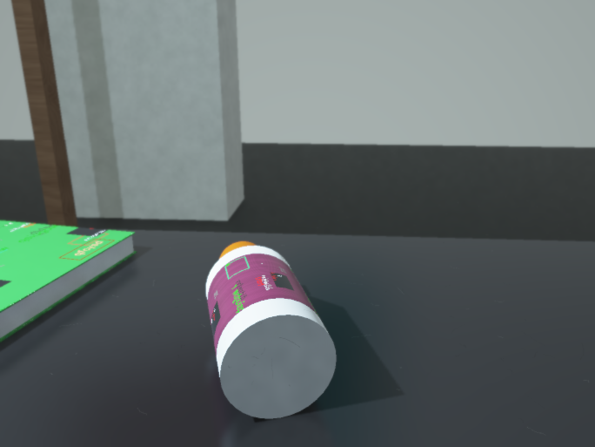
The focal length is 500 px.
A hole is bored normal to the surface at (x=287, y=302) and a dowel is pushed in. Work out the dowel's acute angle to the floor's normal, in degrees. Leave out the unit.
15
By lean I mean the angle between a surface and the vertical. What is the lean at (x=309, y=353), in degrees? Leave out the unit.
0
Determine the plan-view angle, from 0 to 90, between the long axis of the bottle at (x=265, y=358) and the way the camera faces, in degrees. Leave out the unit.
14
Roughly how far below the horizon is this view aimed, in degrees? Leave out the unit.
19
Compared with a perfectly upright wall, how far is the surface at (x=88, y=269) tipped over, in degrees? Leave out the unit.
0
